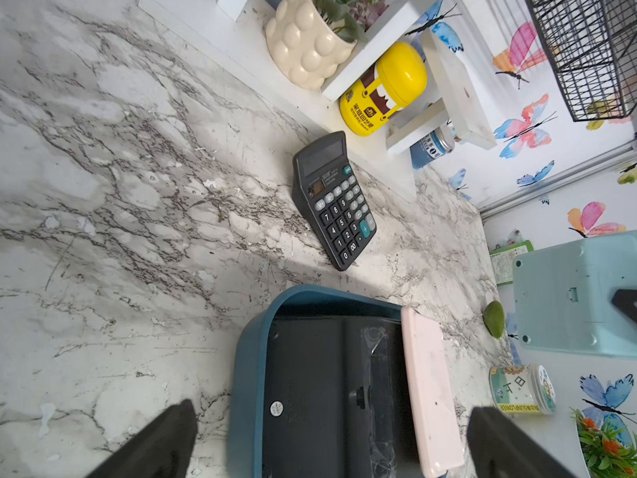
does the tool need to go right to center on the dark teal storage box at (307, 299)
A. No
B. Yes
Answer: A. No
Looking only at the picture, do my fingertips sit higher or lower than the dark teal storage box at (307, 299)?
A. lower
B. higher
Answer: A. lower
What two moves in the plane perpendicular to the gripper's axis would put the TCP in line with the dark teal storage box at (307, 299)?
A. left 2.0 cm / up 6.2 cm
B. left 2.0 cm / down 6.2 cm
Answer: B. left 2.0 cm / down 6.2 cm
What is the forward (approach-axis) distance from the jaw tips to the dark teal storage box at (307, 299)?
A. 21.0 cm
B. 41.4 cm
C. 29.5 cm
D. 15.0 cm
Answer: D. 15.0 cm
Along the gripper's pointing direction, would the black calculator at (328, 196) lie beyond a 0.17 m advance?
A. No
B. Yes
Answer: B. Yes
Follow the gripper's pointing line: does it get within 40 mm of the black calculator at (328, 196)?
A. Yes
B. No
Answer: A. Yes
